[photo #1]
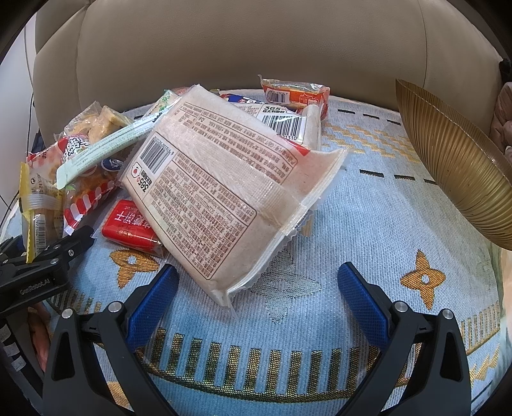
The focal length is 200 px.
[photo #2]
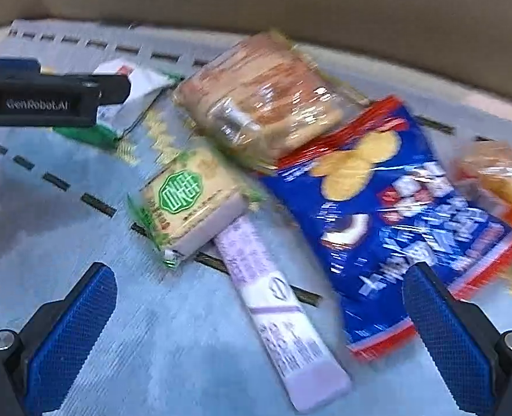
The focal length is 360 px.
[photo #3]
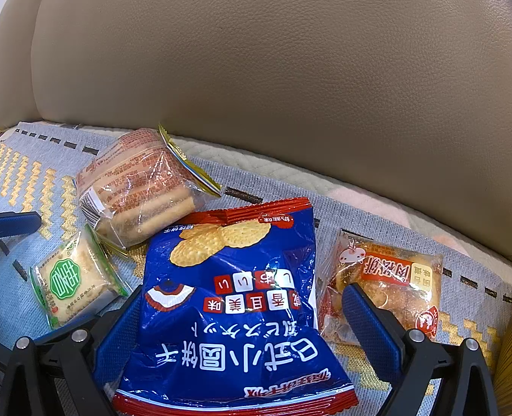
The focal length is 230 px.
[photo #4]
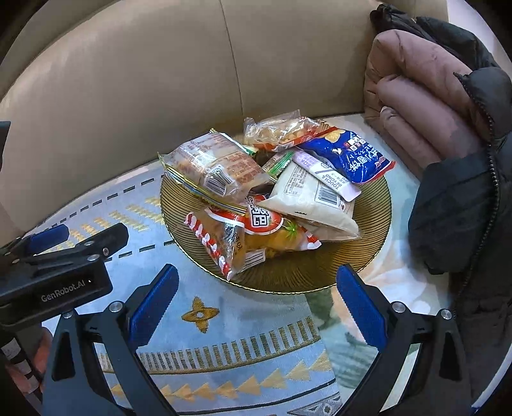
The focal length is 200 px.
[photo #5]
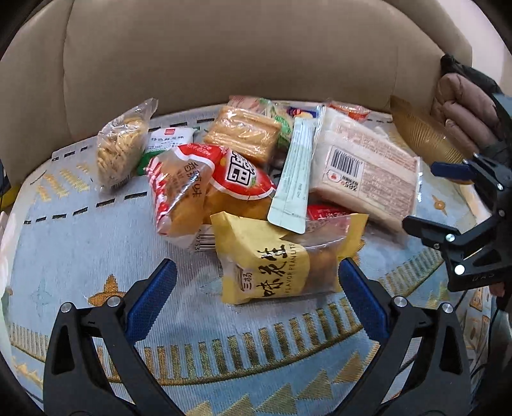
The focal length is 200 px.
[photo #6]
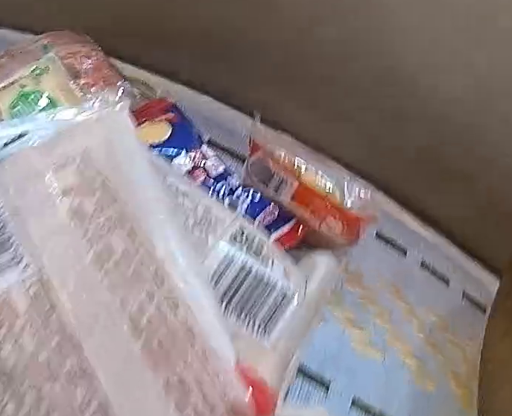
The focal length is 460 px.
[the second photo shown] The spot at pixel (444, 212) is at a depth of 163 mm.
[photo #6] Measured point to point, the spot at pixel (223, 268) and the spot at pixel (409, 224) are 191 mm apart.
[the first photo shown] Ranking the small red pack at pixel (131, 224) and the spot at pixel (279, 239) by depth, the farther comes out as the small red pack at pixel (131, 224).
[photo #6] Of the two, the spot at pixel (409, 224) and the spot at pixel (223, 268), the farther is the spot at pixel (409, 224).
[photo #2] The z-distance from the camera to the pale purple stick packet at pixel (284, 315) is 163 mm.
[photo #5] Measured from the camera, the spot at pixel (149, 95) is 257 mm away.
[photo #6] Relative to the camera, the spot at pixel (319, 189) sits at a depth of 236 mm.
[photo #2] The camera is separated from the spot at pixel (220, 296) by 175 mm.
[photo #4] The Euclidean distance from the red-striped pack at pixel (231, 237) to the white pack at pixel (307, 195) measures 84 mm.
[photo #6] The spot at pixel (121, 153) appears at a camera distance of 157 mm.
